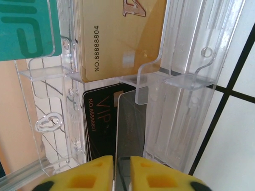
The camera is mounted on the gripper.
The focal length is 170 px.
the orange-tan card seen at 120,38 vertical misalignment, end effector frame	Up by 6 centimetres.
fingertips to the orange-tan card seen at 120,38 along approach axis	3 centimetres.
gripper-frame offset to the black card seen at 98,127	Left by 2 centimetres; up by 0 centimetres; forward by 3 centimetres.
